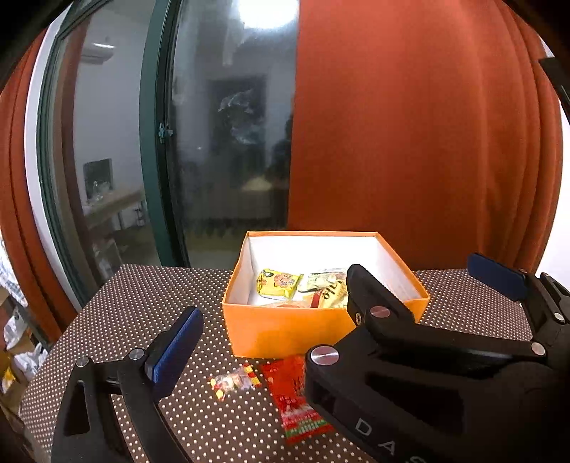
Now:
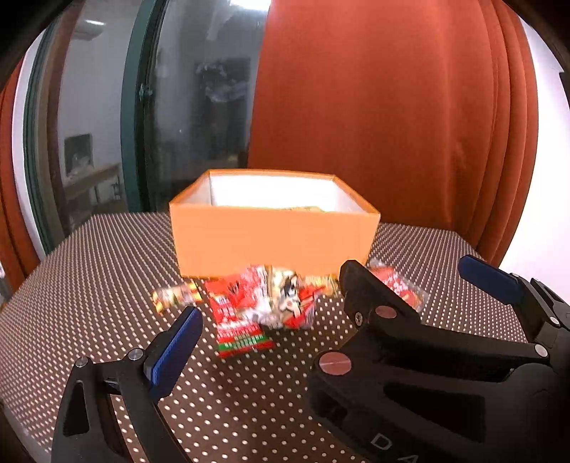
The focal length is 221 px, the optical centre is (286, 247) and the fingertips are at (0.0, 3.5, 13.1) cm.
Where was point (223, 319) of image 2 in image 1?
[286, 407]
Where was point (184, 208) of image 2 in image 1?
[234, 306]
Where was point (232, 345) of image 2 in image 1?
[297, 430]
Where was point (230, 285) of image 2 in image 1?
[292, 380]
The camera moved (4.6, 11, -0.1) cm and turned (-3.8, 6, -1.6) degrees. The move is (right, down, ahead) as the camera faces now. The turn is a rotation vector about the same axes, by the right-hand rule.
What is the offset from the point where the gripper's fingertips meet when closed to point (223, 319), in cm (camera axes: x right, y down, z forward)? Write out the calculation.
In image 1: (286, 407)
Lens distortion: too large to triangulate
Depth ~ 25.8 cm
Right of the camera ~ -7.9 cm
Down from the camera ~ 8.9 cm
Offset = (right, down, depth) - fingertips = (-7.9, 8.9, 25.8) - (0.0, 3.5, 13.1) = (-7.9, 5.4, 12.7) cm
Between the fingers? no
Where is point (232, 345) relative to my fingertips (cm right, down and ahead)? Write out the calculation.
In image 1: (297, 430)
Lens distortion: too large to triangulate
Depth ~ 23.2 cm
Right of the camera ~ -6.3 cm
Down from the camera ~ 11.2 cm
Offset = (right, down, depth) - fingertips = (-6.3, 11.2, 23.2) - (0.0, 3.5, 13.1) = (-6.3, 7.7, 10.1) cm
Between the fingers? no
